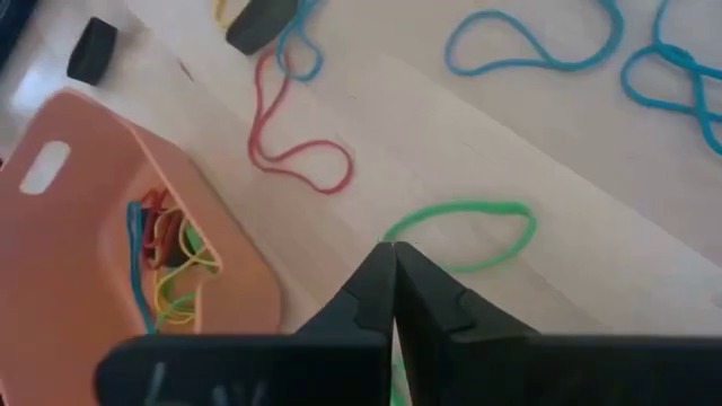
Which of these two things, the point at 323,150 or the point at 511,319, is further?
the point at 323,150

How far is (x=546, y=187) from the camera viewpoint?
17.1cm

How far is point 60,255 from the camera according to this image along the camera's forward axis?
0.902ft

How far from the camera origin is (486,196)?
0.182 meters

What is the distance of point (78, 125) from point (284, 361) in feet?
0.920

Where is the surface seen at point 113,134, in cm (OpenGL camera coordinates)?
(-17.5, 4.8, -25.7)

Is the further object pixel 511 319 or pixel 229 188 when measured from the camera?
pixel 229 188

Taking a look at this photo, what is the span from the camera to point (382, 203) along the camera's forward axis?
0.206 metres

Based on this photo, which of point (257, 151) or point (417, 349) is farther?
point (257, 151)

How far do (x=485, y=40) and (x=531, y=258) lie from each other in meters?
0.115

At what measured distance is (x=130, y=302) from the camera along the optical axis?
0.280 meters

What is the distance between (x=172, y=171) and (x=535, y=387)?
230mm

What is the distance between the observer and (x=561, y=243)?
16.6 centimetres

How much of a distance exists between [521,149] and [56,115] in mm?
278

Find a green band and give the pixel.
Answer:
(468,237)

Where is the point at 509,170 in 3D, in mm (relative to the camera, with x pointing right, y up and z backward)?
(73, 15, -179)

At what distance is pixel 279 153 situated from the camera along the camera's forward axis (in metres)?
0.242

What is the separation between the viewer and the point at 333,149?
22.5 cm
